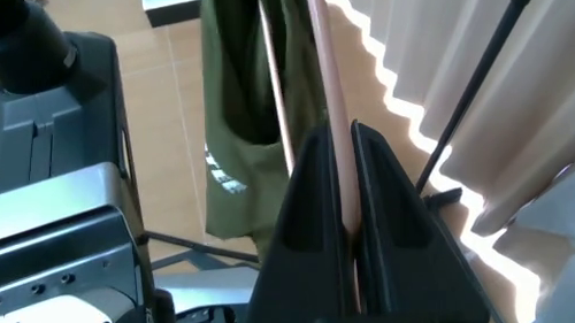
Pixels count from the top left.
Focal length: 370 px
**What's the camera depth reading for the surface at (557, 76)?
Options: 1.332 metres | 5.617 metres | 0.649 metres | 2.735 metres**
0.649 metres

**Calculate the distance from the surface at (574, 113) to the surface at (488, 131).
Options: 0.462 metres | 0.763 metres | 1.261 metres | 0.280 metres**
0.280 metres

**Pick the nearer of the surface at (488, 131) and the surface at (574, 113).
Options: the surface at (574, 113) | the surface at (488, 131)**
the surface at (574, 113)

